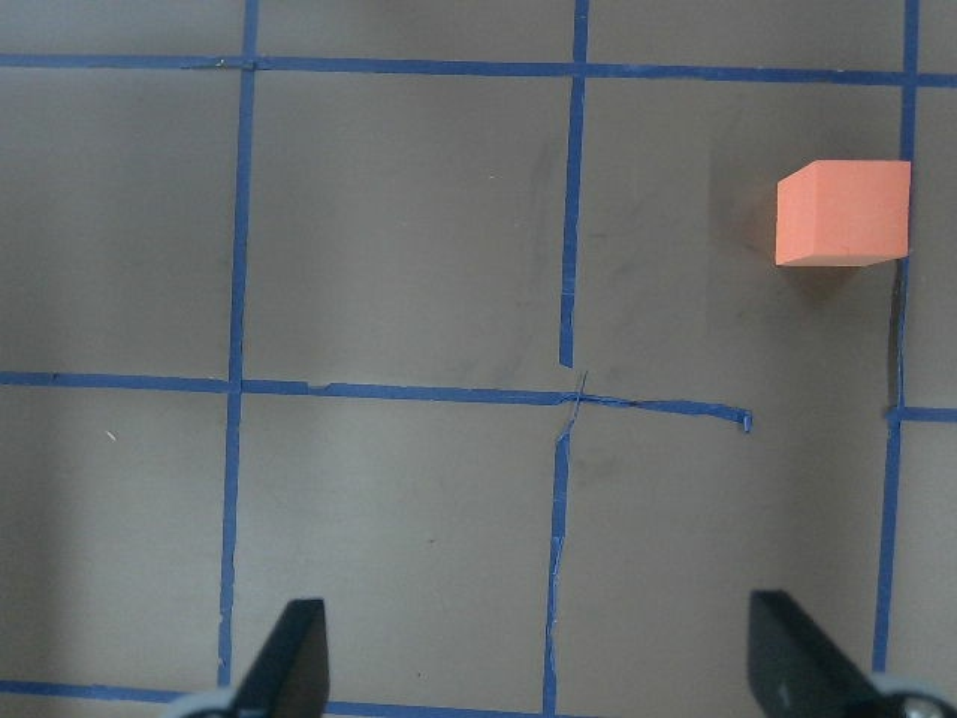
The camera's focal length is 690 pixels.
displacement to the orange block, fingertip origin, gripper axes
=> 0.22 metres to the right, 0.12 metres up, 0.30 metres forward
